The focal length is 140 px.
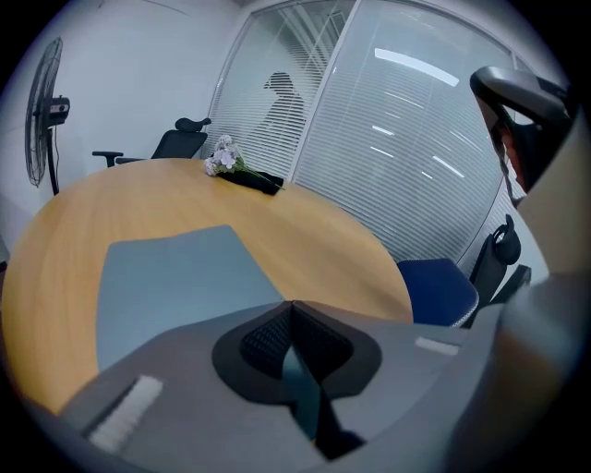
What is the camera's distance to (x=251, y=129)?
862mm

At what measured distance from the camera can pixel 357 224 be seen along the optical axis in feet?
1.687

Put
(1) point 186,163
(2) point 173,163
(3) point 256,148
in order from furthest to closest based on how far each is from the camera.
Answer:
(3) point 256,148
(1) point 186,163
(2) point 173,163

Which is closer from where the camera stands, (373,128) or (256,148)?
(373,128)

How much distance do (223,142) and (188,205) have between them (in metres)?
0.300

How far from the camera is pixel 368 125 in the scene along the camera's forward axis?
0.544 meters

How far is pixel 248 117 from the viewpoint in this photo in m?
0.841

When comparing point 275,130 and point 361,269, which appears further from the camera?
point 275,130

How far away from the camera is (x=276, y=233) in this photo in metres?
0.258

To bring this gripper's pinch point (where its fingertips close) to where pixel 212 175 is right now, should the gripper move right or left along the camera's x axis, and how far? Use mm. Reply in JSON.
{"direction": "left", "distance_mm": 281}

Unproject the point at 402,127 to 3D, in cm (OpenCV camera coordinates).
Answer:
(53.7, -51.5, 46.8)

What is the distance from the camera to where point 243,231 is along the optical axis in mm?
225

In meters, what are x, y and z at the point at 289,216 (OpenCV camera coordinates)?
(-0.006, -0.041, 0.346)

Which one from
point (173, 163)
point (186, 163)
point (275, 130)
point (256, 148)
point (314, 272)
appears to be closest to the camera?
point (314, 272)

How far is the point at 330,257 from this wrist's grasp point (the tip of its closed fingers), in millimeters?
154

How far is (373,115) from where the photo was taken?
0.516 metres

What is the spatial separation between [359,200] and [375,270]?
52.2cm

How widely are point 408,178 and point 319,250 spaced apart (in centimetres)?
65.8

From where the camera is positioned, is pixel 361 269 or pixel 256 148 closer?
pixel 361 269

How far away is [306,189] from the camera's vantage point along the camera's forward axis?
74.9 centimetres

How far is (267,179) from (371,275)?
18.33 inches

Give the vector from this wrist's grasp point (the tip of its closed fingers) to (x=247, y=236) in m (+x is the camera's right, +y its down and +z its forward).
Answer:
(-0.079, -0.048, 0.109)

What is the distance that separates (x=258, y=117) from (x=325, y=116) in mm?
497

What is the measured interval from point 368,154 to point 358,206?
27.4 cm

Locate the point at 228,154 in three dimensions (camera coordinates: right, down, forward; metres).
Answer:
(-0.204, -0.253, 0.392)

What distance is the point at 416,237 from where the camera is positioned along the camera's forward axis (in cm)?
58.0
